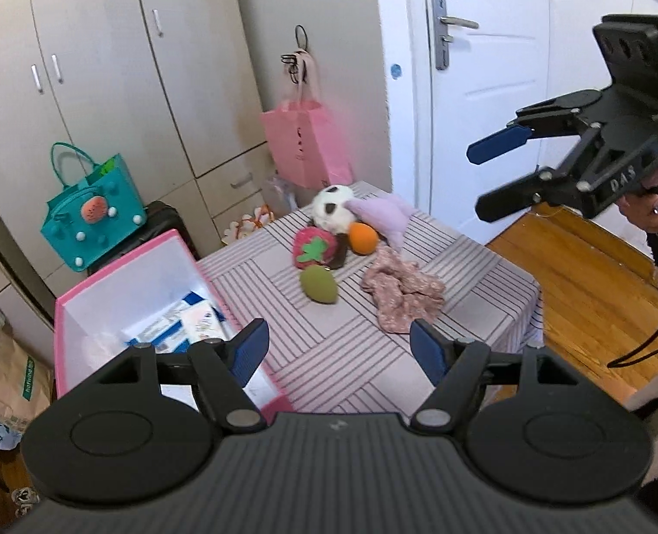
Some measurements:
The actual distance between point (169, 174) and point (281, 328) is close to 882 mm.
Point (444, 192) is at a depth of 941 mm.
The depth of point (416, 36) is 582 mm.
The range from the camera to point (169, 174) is 1000 mm.
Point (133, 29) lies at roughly 648 mm from the camera.
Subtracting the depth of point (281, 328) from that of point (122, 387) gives -326 mm.
